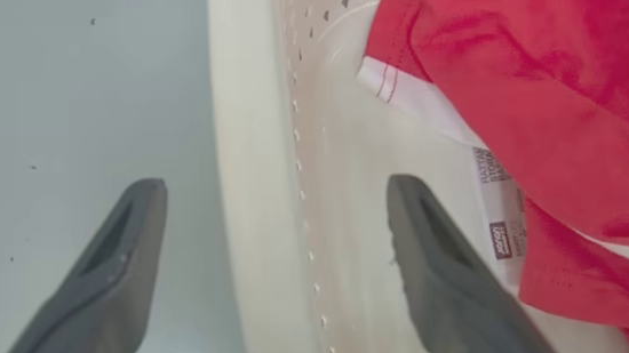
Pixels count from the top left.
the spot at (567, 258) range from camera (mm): 218
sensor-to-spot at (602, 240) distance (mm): 200
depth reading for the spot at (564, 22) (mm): 226
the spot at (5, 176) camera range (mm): 244
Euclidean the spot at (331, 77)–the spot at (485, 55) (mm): 66
